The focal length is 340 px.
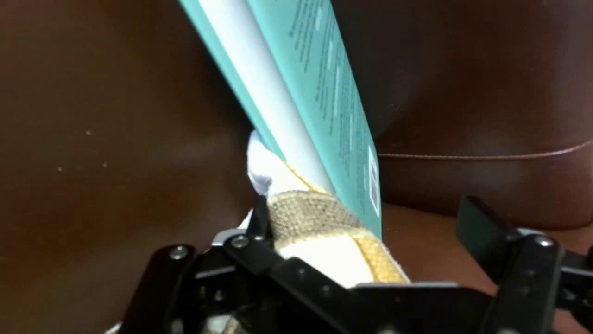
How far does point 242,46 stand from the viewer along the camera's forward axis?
0.133 metres

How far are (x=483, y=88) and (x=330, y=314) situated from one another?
0.261m

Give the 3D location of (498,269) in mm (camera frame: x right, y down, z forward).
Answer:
(74, 38, 126)

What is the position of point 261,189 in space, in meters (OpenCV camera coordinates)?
(-0.019, 0.011, 0.168)

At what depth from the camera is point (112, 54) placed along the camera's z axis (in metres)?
0.123

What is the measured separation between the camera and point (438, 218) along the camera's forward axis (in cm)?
39.7

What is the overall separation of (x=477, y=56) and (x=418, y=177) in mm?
155

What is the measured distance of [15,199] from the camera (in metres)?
0.101

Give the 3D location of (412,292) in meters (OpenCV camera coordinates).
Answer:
(0.031, 0.034, 0.093)

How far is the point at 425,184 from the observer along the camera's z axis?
0.382 meters

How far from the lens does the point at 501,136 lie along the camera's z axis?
30.0 centimetres

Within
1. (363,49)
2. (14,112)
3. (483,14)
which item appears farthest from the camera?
(363,49)

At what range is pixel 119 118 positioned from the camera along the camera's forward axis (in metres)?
0.126

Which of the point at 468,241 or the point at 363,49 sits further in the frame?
the point at 363,49

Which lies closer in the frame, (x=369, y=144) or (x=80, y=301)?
(x=80, y=301)

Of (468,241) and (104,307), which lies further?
(468,241)

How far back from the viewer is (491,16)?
0.232m

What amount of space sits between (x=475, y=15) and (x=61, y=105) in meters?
0.250

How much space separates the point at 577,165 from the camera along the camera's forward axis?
30.6cm

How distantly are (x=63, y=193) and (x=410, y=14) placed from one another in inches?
9.57

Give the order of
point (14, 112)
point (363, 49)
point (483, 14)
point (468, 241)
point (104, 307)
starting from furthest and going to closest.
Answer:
1. point (363, 49)
2. point (483, 14)
3. point (468, 241)
4. point (104, 307)
5. point (14, 112)

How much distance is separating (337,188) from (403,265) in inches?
7.58

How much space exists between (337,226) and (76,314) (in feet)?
0.324
